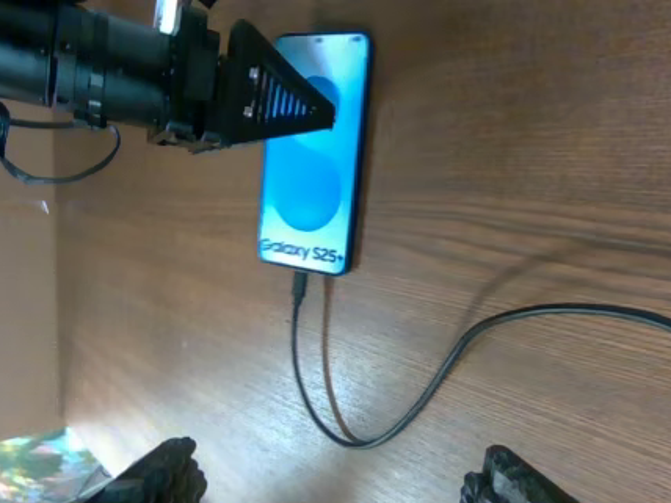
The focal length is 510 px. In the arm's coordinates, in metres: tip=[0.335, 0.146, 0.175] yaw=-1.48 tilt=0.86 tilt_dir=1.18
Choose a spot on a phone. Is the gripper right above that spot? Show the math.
Phone: pixel (311, 174)
Going straight down, the gripper lands at: (643, 341)
Error right in the picture ≈ -0.209 m
Error up in the picture ≈ 0.091 m
Picture right, in the arm's axes = (cos(yaw), sin(yaw)) = (cos(-1.48), sin(-1.48)) = (0.091, -0.996)
Picture up, in the arm's axes = (-sin(yaw), cos(yaw)) = (0.996, 0.091)
Move = error right × picture right + error up × picture up = -0.209 × (0.091, -0.996) + 0.091 × (0.996, 0.091) = (0.072, 0.216) m
New position = tip + move = (0.335, 0.146) + (0.072, 0.216) = (0.407, 0.362) m
Length of the move = √(0.072² + 0.216²) = 0.228 m
Lined up (within 0.02 m)? 0.228 ≥ 0.02, so no
